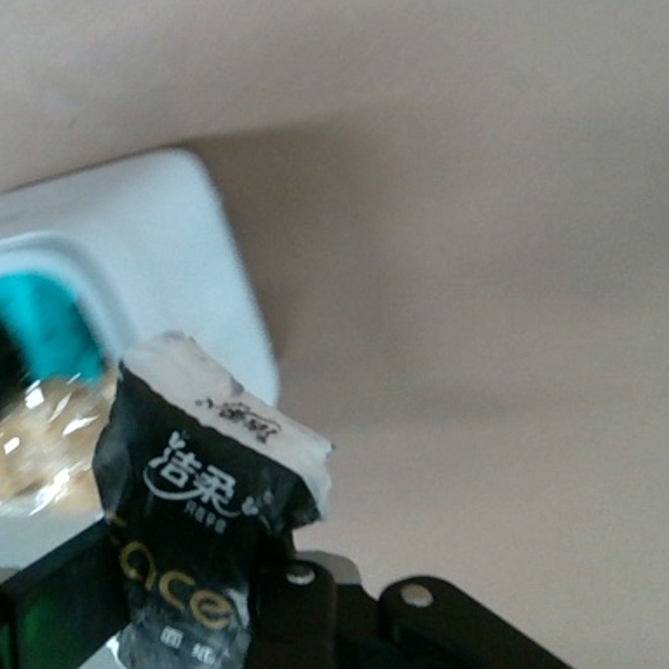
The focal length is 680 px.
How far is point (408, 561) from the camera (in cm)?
38.3
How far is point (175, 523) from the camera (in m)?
0.131
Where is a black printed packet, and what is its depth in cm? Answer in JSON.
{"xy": [206, 474], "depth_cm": 12.7}
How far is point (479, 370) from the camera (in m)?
0.317
